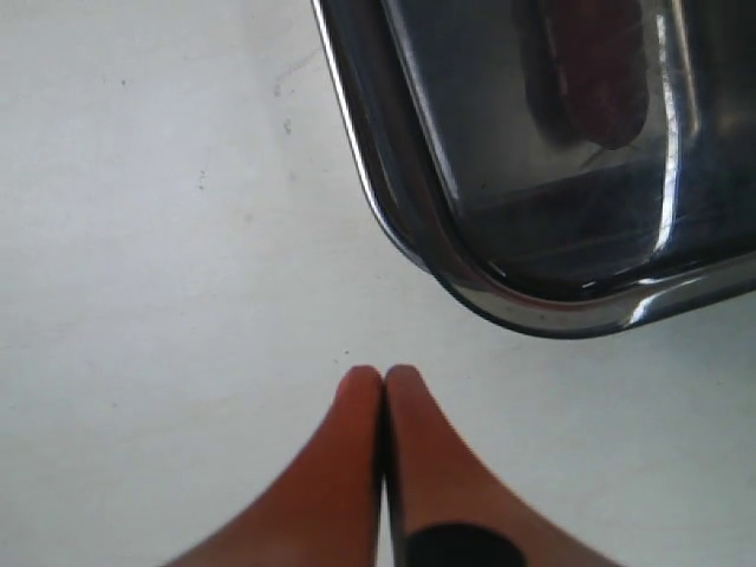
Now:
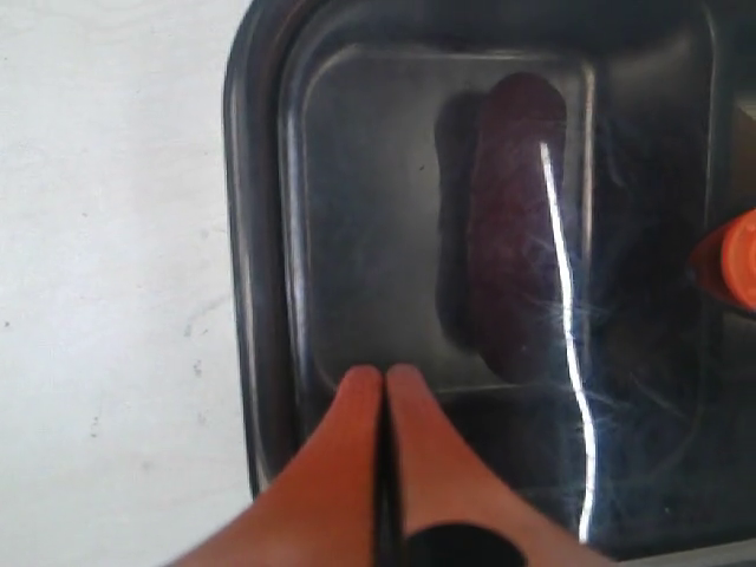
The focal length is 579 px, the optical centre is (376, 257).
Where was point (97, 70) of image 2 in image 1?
out of view
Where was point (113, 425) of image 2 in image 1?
[218, 179]
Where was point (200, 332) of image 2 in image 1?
[287, 92]
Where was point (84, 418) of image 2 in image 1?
[193, 171]
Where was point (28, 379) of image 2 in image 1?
[145, 134]
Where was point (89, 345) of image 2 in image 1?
[193, 103]
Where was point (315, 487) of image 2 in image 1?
on the gripper
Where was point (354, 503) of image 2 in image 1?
on the gripper
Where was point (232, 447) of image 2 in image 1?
[320, 203]
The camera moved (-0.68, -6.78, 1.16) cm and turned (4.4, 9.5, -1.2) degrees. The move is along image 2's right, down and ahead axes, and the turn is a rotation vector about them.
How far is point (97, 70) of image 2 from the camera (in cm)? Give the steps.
In image 1: out of view, so can't triangulate
Depth ≈ 17.4 cm
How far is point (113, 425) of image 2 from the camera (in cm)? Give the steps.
In image 1: (218, 179)
Lens distortion: small
With the camera's turn undone = (218, 179) rotated by (-4.4, -9.5, 1.2) degrees = (112, 216)
Disparity in y = 216 - 425 = -209 px
Pixels from centre = 216 - 257 = -41 px
Depth = (focal length * move down - pixels from centre * move ahead) / disparity = (579 * (-6.78) - (-41) * 1.16) / (-209) = (-3925.62 - (-47.56)) / (-209) = -3878.06 / (-209) = 18.6 cm
